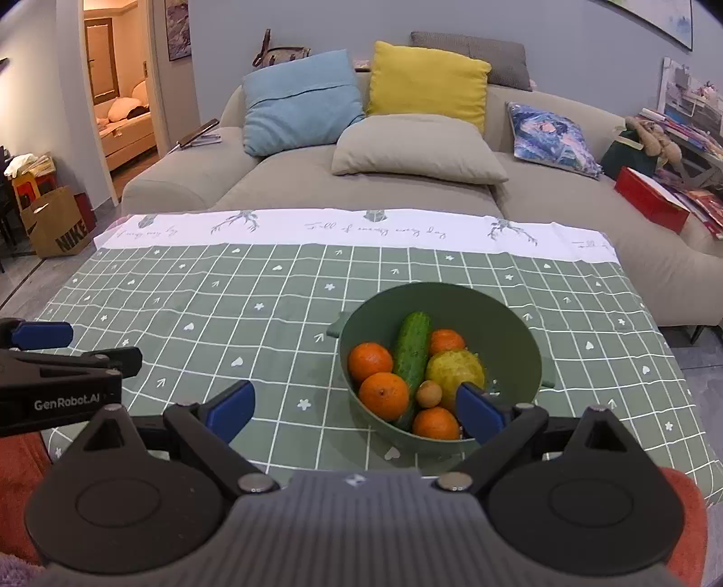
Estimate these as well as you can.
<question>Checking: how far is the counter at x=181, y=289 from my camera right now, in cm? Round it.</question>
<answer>Around 51 cm</answer>
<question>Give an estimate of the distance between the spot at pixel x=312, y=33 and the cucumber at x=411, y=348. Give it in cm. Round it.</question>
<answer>Around 148 cm</answer>
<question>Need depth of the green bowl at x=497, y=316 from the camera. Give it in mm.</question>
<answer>Around 356 mm</answer>
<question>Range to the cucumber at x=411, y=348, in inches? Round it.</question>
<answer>Around 13 in</answer>
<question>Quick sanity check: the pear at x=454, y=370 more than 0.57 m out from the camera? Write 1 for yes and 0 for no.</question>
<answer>0</answer>
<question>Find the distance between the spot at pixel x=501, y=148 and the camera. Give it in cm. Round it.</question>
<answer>Around 115 cm</answer>
